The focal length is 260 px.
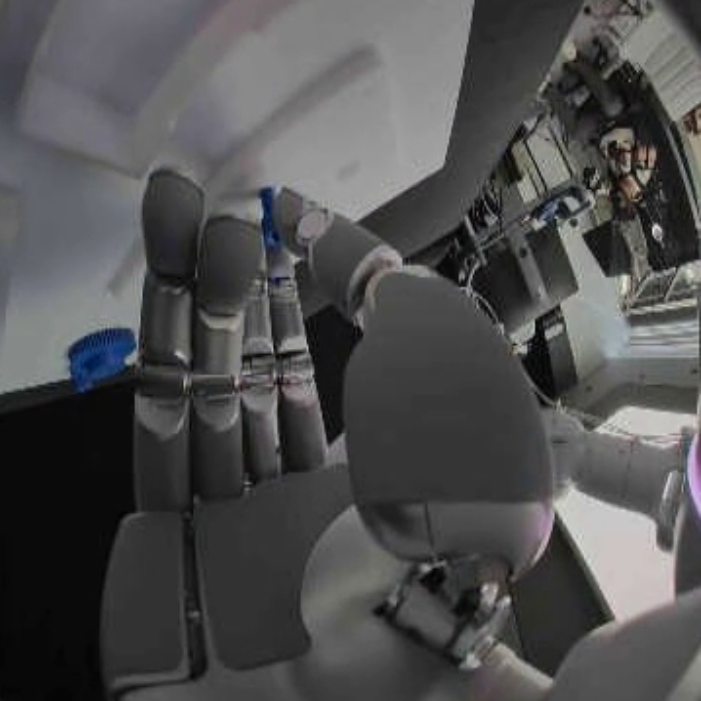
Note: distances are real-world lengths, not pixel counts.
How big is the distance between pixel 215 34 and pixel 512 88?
0.21 m

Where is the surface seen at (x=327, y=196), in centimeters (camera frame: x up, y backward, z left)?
(8.1, -16.0, 1.5)

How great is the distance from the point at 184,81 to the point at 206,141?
0.084 ft

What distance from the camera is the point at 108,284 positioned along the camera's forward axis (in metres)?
0.11

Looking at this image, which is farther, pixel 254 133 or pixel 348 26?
pixel 254 133

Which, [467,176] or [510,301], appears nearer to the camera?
[467,176]

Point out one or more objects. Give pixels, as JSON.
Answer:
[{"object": "small blue peg", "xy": [270, 217]}]

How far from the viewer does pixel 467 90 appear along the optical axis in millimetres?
127

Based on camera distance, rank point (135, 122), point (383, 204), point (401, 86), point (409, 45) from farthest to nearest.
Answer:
point (383, 204) → point (401, 86) → point (409, 45) → point (135, 122)

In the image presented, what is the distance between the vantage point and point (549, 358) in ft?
9.35

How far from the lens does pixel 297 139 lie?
0.10 metres

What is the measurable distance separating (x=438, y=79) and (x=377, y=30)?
0.178 ft

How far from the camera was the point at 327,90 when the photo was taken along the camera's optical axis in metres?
0.08

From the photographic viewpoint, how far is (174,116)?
0.06m

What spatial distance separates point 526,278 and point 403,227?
41.44 inches

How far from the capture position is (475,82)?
0.12 meters

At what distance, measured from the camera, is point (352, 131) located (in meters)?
0.11

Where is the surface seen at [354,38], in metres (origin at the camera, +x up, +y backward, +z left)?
(0.087, -0.065, -0.004)
